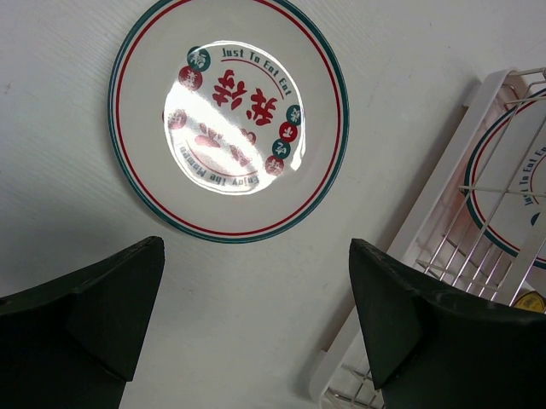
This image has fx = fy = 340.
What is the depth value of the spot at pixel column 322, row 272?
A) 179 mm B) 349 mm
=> B
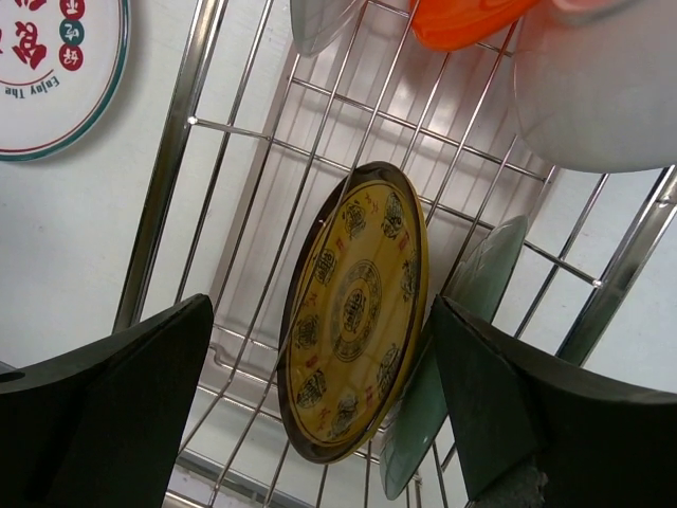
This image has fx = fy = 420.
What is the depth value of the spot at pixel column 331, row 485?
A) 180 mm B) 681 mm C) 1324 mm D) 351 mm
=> D
